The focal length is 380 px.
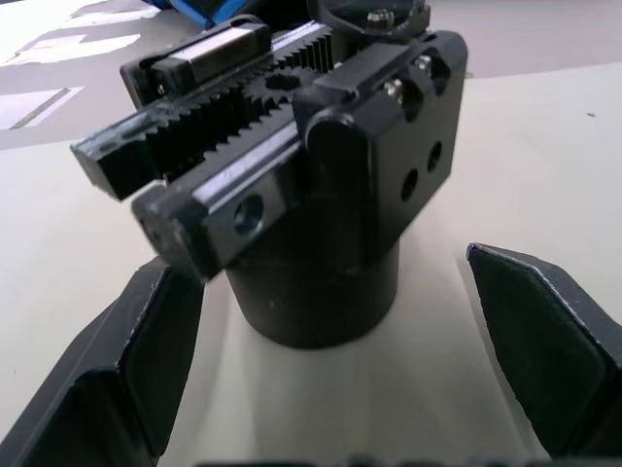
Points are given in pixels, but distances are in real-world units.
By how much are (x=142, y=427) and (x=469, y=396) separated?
6.9cm

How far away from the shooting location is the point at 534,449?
0.08 metres

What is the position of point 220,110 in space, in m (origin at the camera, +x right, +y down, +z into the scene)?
(-0.016, -0.021, 0.069)

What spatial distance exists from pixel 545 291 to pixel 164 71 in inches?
3.10

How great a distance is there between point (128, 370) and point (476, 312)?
0.08 meters

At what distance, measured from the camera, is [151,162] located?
6.4 centimetres

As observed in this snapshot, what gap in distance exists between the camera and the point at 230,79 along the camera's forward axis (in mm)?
72

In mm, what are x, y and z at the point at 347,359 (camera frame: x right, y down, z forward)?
(10, 33, 99)

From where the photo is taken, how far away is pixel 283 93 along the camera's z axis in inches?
2.57

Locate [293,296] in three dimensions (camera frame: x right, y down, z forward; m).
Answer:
(-0.004, 0.014, 0.084)

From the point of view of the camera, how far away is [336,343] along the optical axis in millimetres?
101

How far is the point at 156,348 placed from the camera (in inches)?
2.67

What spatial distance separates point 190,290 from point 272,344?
0.03 m

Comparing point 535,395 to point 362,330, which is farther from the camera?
point 362,330

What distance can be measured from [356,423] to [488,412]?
0.03 metres

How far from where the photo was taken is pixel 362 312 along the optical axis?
9.7 centimetres

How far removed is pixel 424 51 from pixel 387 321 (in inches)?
2.69

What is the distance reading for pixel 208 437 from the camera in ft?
0.29

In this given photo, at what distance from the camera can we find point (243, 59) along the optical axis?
7.5 cm

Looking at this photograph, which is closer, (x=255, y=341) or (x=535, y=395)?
(x=535, y=395)

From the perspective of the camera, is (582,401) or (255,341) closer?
(582,401)
